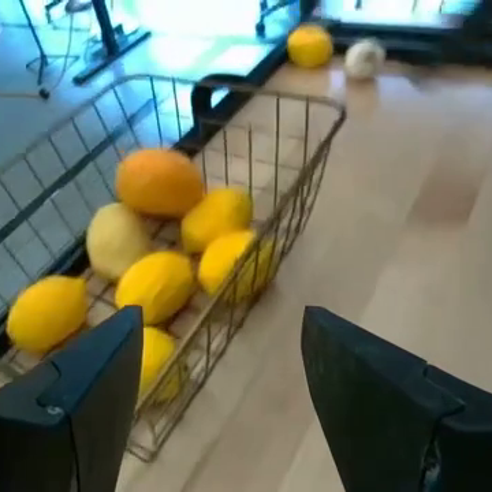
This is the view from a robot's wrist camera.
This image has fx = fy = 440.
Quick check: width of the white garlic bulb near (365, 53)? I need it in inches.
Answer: About 1.9 inches, judging by the image.
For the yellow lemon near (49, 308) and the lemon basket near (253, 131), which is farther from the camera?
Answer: The lemon basket is deeper.
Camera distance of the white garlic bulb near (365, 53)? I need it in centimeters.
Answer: It's about 56.0 centimeters away.
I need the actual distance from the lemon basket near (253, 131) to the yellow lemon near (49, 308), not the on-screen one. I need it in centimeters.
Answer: The distance is about 33.0 centimeters.
